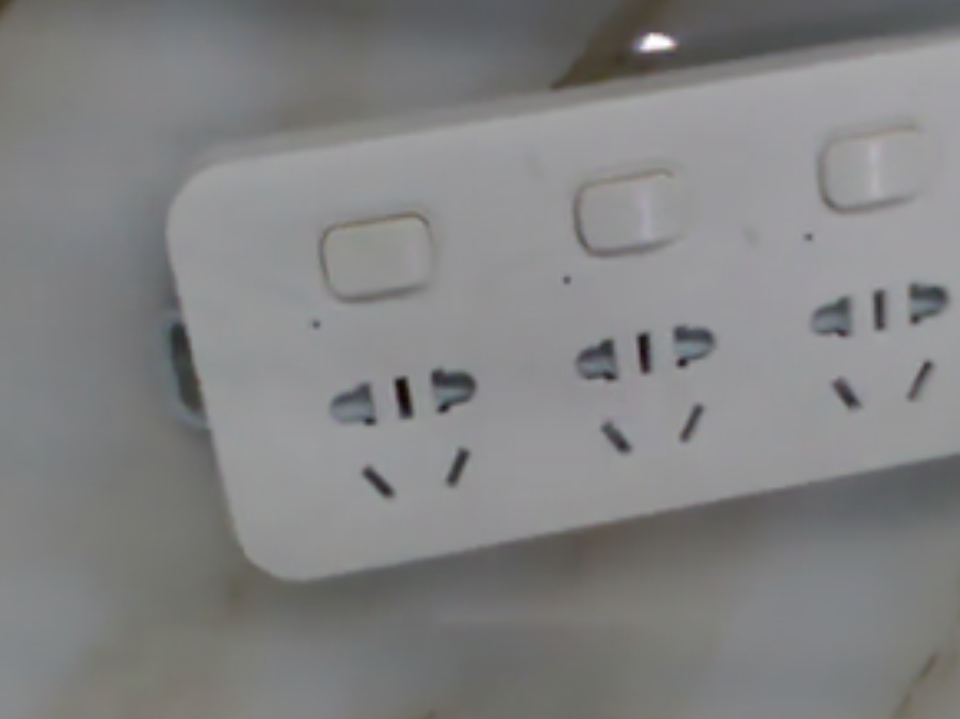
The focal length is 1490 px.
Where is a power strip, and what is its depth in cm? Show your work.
Location: (691, 285)
Endpoints: (756, 59), (835, 477)
Apparent size = sqrt((835 - 756)**2 + (477 - 59)**2) = 425 px
Physical size ~ 7.4 cm
Distance from the camera = focal length * physical size / apparent size = 1490 * 7.4 / 425 = 25.9 cm
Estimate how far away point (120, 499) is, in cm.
28.0
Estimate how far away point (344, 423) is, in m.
0.252
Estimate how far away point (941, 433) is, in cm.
27.1
